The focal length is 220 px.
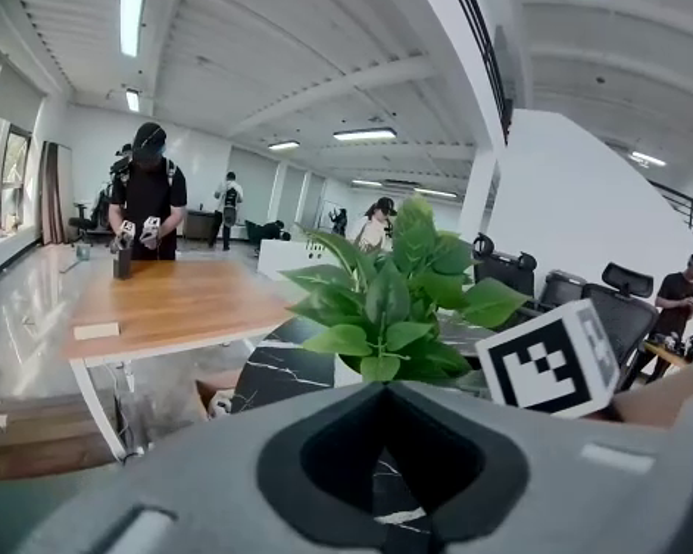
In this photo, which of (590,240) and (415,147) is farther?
(415,147)

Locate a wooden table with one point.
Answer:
[166,301]

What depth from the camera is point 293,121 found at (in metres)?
3.61

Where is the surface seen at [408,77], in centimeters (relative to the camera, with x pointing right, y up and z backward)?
(48.9, 185.0, -157.2)

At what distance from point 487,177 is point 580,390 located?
10.419 feet

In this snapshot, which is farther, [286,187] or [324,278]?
[286,187]

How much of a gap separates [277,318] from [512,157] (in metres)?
4.15

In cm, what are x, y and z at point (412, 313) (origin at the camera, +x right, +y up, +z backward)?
(7.5, -4.3, -24.5)

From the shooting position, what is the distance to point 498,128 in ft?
6.98

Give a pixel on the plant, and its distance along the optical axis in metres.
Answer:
[393,301], 0.219 metres

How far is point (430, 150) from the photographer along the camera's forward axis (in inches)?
131.70

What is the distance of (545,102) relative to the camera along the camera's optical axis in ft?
10.65

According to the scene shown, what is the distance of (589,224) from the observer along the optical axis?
6.879ft

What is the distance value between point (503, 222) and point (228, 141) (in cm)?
611.6

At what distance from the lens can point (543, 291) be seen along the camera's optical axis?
215.9cm

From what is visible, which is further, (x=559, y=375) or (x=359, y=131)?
(x=359, y=131)

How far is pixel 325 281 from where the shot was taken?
0.25 meters

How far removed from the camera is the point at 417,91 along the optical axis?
199.5 centimetres

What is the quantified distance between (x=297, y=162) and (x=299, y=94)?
2.53 metres
